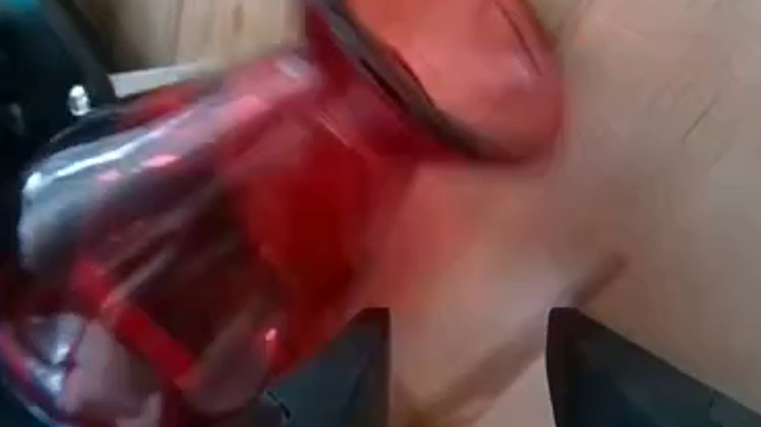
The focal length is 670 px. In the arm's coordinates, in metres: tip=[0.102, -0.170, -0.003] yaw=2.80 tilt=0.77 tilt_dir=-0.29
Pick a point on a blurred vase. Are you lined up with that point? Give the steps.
Blurred vase: at (196, 281)
Going straight down, the gripper lands at: (536, 303)
Gap right in the picture ≈ -0.036 m
Gap up in the picture ≈ 0.008 m
Picture right, in the arm's axes = (cos(yaw), sin(yaw)) = (cos(2.80), sin(2.80)) = (-0.942, 0.335)
Picture up, in the arm's axes = (-sin(yaw), cos(yaw)) = (-0.335, -0.942)
Move = gap right · picture right + gap up · picture up = -0.036 · (-0.942, 0.335) + 0.008 · (-0.335, -0.942) = (0.031, -0.020) m
Target = tip + move = (0.102, -0.170) + (0.031, -0.020) = (0.133, -0.190) m
Distance to move = √(0.031² + (-0.020)²) = 0.037 m
Lined up (within 0.02 m)? 0.037 ≥ 0.02, so no
